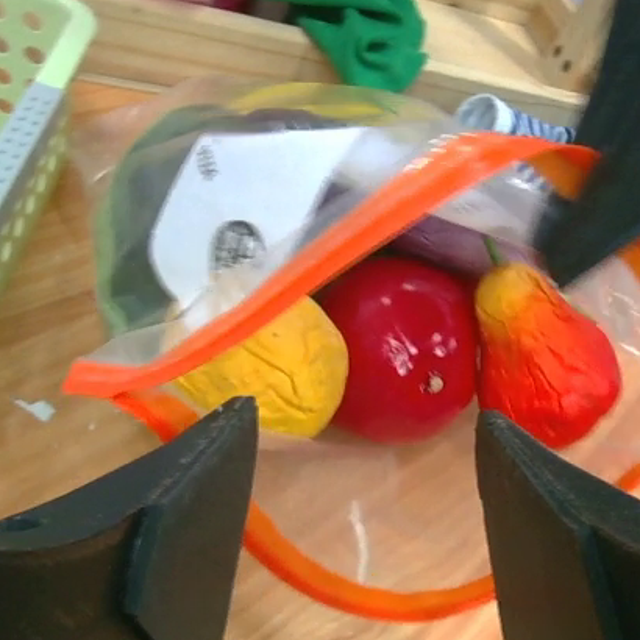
Wiping the photo from its right edge toward its left edge, which gets reached sooner, the red fruit @ x=398, y=347 or the orange-red fruit @ x=542, y=355? the orange-red fruit
Would a block dropped immediately to the image-left of the red fruit @ x=398, y=347 crowd the space between the red fruit @ x=398, y=347 and the orange-red fruit @ x=542, y=355? no
